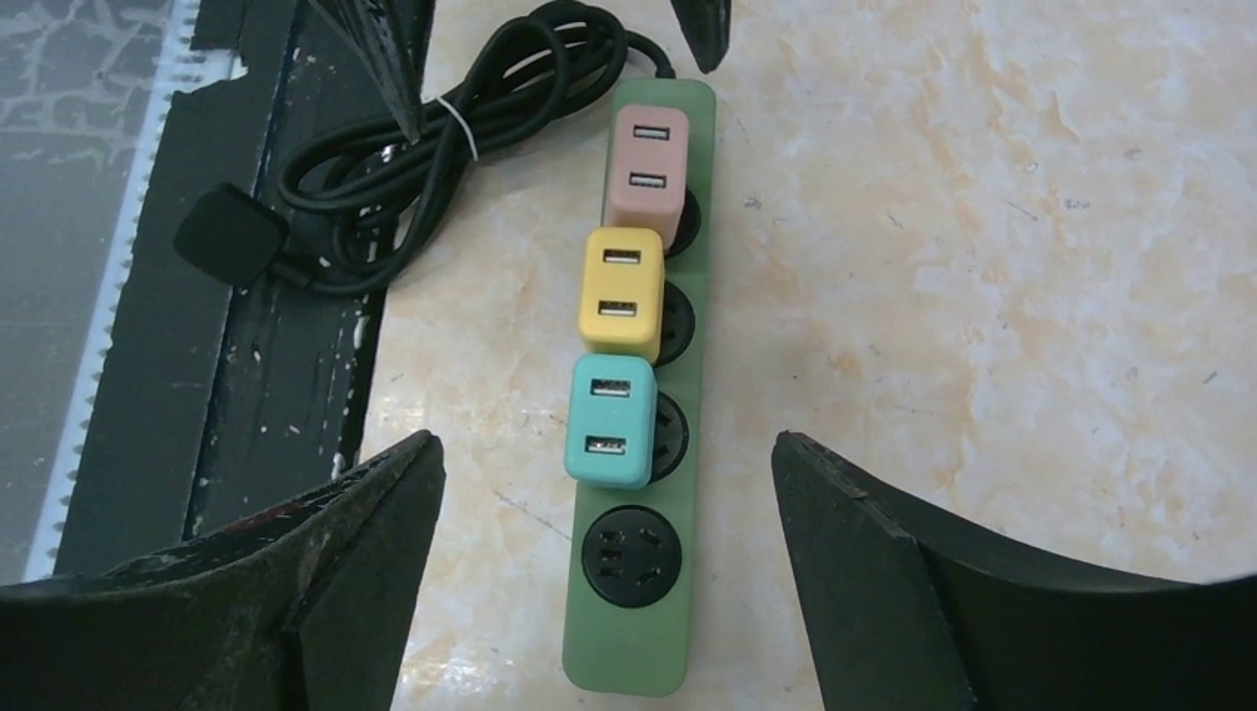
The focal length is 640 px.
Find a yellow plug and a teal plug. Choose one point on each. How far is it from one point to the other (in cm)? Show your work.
Yellow plug: pixel (621, 288), depth ≈ 20.9 cm
Teal plug: pixel (608, 452), depth ≈ 19.9 cm
Difference across the image ≈ 5.2 cm
Depth difference = 20.9 - 19.9 = 1.0 cm
Total distance = √(difference across the image² + depth difference²) = √(5.2² + 1.0²) = 5.3 cm
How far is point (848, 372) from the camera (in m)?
0.276
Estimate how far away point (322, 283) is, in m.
0.288
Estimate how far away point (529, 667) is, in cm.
25.7
